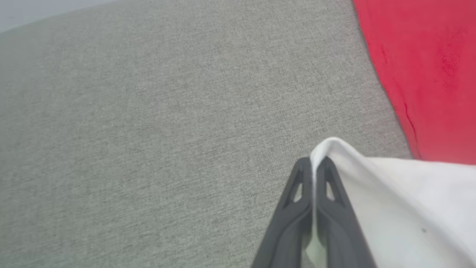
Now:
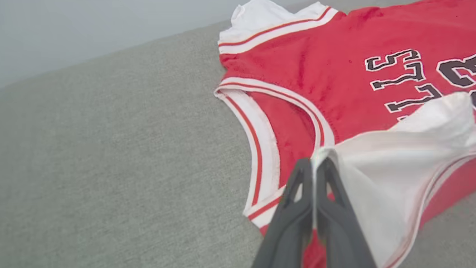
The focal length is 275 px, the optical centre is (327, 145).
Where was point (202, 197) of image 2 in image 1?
[237, 168]
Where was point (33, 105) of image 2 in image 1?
[57, 43]
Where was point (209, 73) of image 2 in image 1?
[252, 21]
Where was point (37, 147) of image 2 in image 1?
[55, 89]
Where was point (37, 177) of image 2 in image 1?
[52, 122]
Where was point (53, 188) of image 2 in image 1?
[68, 138]
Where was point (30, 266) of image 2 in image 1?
[34, 226]
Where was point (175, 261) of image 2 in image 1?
[200, 244]
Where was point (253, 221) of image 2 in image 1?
hidden
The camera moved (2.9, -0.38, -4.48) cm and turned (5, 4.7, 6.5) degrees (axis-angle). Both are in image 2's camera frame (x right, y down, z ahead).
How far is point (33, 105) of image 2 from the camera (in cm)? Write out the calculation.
Same point in image 1: (57, 43)
Lens distortion: too large to triangulate
Estimated depth ≈ 28.7 cm
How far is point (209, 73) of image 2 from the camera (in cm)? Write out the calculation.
Same point in image 1: (252, 21)
Lens distortion: small
With the camera's turn undone = (252, 21) rotated by (-5, -4.7, -6.5) degrees = (218, 56)
Parallax in y = 56 − 73 = -17 px
Pixels from centre = 56 − 145 = -89 px
Depth = (focal length × move down − pixels from centre × move ahead) / parallax = (275 × (-0.38) − (-89) × (-4.48)) / (-17) = (-104.5 − 398.72) / (-17) = -503.22 / (-17) = 29.6 cm
